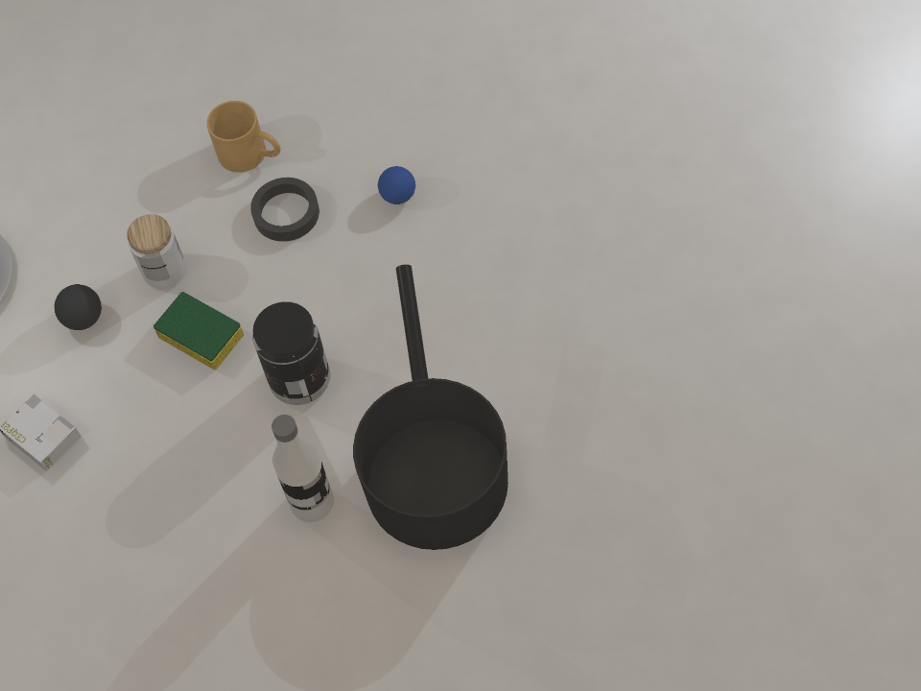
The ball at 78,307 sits 7 feet from the camera.
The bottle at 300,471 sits 7 feet from the camera.
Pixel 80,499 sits 7 feet from the camera.
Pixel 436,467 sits 7 feet from the camera.
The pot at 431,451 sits 7 feet from the camera.
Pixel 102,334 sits 8 feet from the camera.
